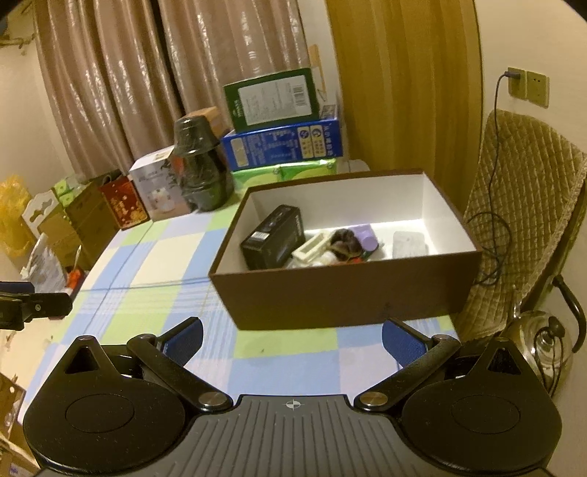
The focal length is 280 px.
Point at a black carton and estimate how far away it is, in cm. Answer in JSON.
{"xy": [273, 242], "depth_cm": 43.7}
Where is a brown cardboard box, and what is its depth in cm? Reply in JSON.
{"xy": [349, 294], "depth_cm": 32.2}
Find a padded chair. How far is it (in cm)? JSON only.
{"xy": [521, 206], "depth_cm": 53.4}
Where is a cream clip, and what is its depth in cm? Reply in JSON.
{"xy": [310, 248], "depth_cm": 48.1}
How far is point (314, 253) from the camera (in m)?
0.462
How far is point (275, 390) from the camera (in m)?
0.311
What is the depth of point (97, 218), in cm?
121.8
